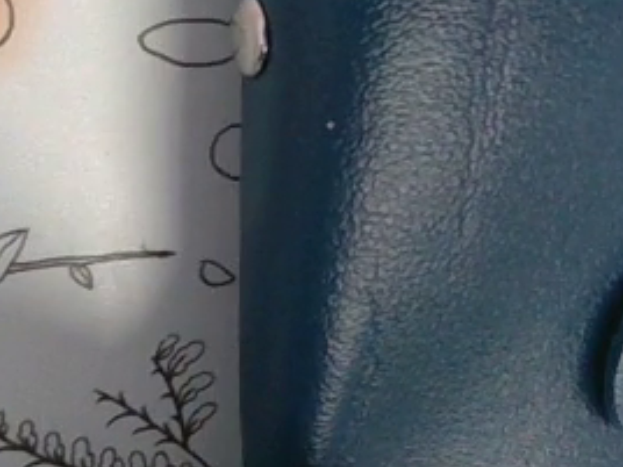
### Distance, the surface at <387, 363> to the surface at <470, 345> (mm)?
9 millimetres

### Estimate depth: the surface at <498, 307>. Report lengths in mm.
95 millimetres

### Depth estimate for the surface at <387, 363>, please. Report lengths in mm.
90 millimetres

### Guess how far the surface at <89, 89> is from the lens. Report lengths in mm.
83 millimetres

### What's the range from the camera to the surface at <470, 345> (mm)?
95 millimetres

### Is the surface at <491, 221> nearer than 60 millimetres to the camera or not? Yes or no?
no

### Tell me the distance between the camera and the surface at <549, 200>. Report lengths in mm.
94 millimetres

